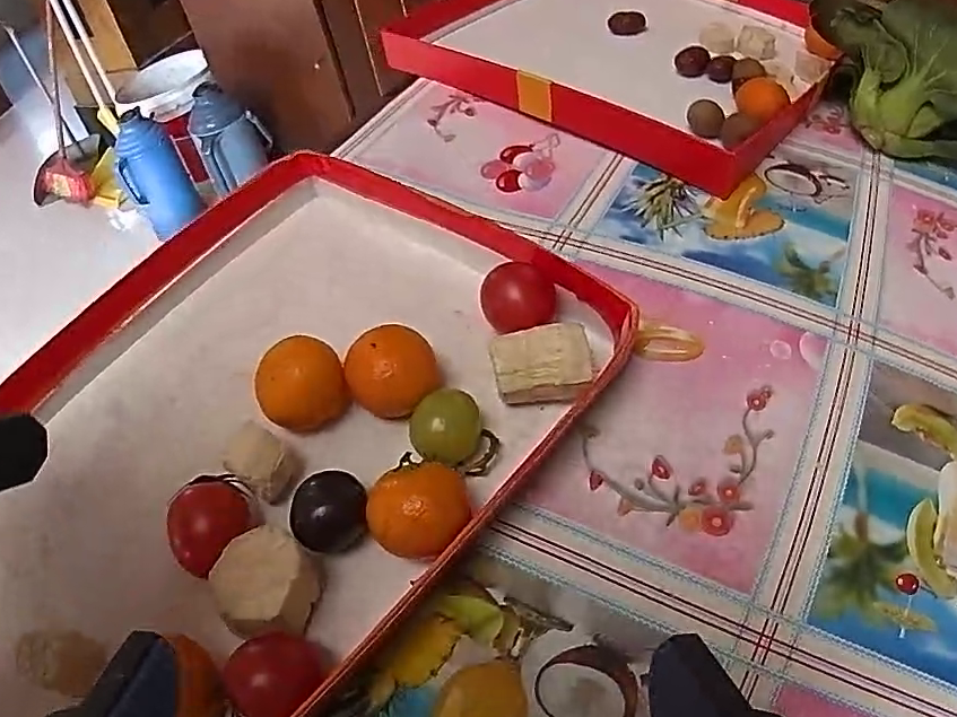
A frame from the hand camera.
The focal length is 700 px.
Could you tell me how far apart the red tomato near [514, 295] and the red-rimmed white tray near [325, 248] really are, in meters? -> 0.113 meters
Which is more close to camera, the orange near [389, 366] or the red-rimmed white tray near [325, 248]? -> The orange
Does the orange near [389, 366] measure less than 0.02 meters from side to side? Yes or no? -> No
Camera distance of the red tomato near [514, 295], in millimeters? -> 268 millimeters
